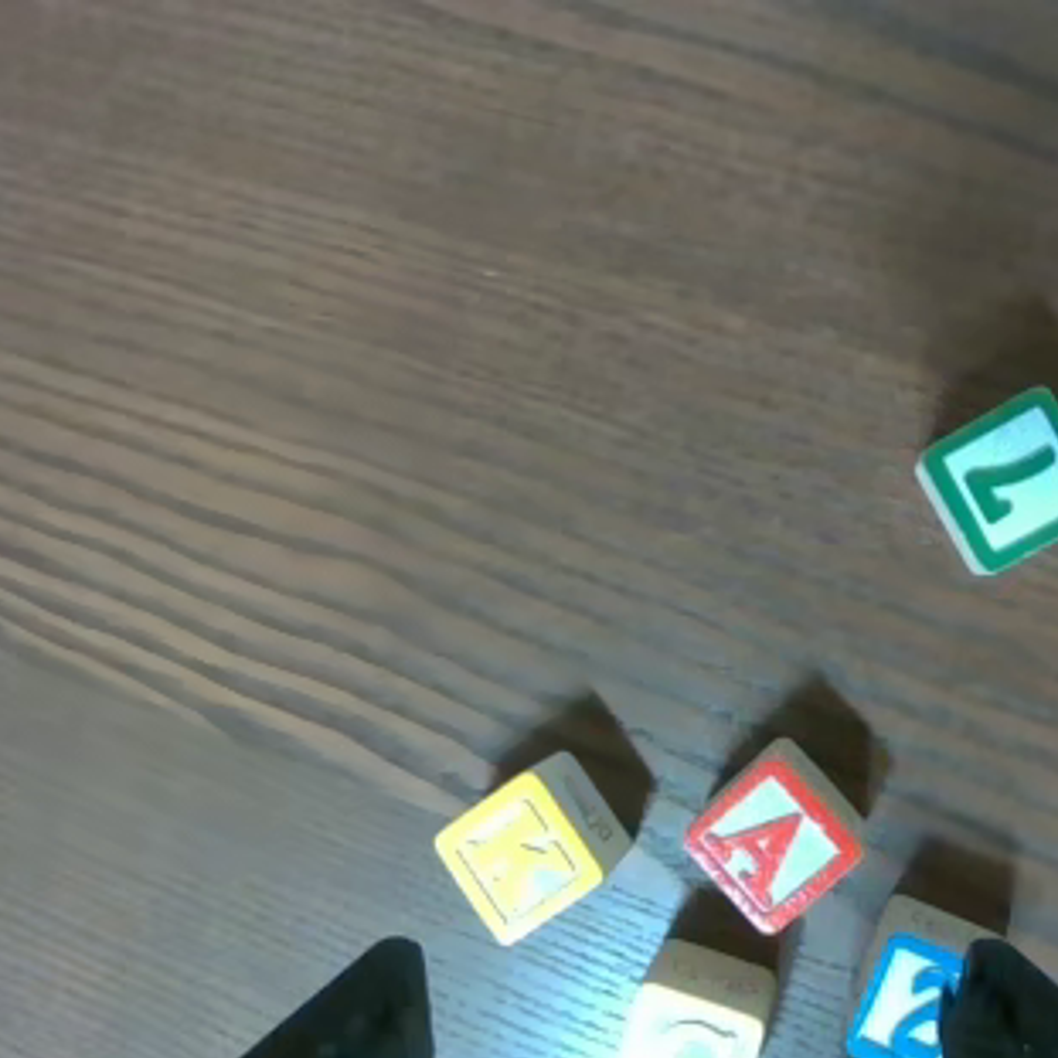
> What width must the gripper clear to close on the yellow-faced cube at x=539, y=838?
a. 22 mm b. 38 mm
b
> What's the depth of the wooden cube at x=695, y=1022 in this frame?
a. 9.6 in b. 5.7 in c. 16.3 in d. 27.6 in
a
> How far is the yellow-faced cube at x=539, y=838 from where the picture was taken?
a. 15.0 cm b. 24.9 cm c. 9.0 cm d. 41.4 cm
b
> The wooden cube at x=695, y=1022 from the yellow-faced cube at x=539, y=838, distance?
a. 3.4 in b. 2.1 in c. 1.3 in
b
